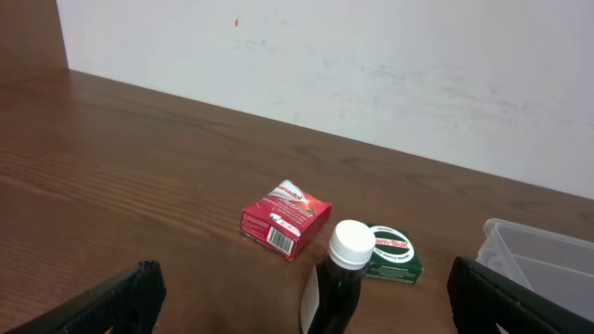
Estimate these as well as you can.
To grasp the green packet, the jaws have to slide right.
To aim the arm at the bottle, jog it 0.024 meters right and 0.099 meters down.
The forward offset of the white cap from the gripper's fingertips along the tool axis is 0.092 meters.
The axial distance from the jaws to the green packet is 0.169 meters.
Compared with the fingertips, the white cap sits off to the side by 0.037 meters right.
